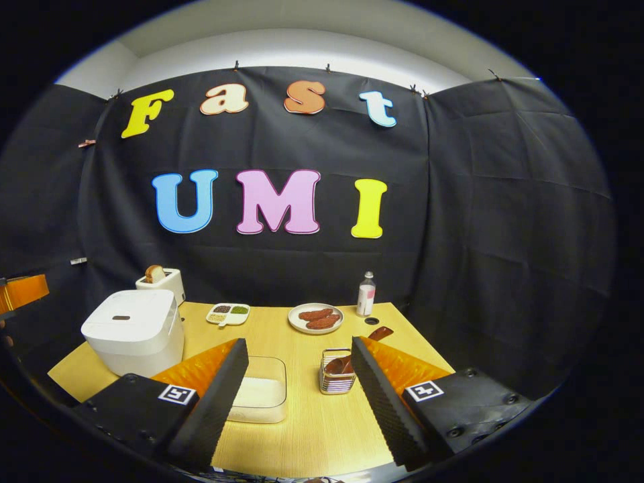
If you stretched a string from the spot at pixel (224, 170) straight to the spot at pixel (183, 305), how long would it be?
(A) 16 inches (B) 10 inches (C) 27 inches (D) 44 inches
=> C
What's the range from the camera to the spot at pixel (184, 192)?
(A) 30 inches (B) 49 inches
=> A
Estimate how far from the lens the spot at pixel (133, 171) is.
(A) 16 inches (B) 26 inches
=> B
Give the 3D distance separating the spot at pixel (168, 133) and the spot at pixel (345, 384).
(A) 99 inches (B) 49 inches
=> B
